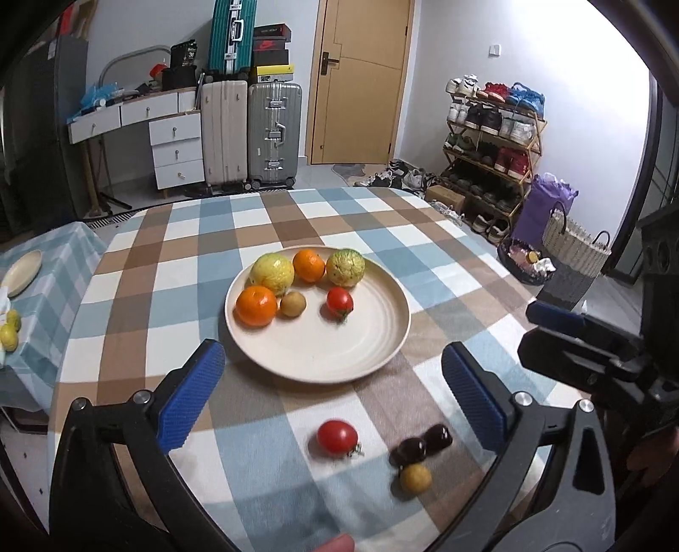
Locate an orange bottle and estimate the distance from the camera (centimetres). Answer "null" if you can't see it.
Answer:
null
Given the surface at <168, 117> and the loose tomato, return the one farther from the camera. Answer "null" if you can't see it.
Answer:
surface at <168, 117>
